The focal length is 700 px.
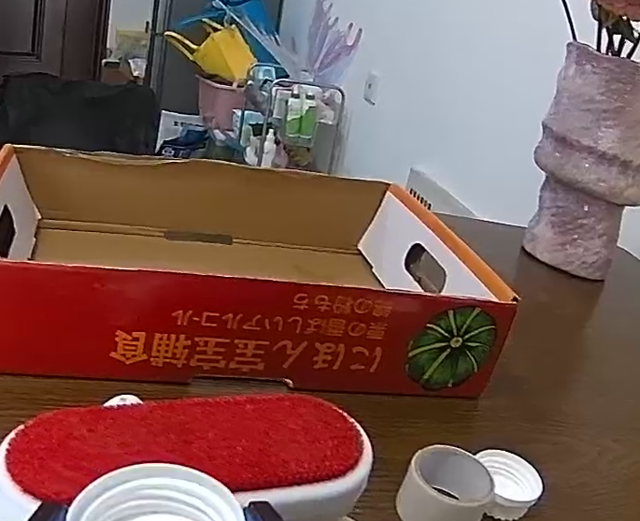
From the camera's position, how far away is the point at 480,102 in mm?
1495

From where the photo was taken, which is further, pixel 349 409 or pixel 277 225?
pixel 277 225

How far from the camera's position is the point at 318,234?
2.017 ft

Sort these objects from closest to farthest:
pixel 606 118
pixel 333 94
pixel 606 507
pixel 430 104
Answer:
pixel 606 507 → pixel 606 118 → pixel 430 104 → pixel 333 94

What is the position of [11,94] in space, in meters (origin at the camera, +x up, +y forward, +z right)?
(0.471, 1.736, -0.813)

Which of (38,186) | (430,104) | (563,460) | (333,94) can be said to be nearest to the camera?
(563,460)

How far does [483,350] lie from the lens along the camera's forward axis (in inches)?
16.75

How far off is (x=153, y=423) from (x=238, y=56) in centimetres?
259.4

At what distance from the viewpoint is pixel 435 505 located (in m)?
0.307

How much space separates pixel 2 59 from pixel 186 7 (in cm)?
211.9

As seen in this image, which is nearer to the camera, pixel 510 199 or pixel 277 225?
pixel 277 225

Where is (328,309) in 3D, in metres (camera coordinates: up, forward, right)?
(-0.026, 0.382, 0.005)

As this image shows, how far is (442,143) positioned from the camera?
1.655 meters

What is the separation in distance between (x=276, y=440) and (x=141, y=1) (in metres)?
4.723

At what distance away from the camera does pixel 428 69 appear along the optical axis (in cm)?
174.0

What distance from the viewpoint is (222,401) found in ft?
0.811

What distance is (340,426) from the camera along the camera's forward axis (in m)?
0.250

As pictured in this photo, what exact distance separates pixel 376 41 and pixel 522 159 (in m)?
0.873

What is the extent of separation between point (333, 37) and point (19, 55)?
291.7cm

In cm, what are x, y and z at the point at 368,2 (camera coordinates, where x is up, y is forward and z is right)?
(81.2, 211.3, 18.2)

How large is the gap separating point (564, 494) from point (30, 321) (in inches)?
12.33

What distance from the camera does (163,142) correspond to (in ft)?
9.760
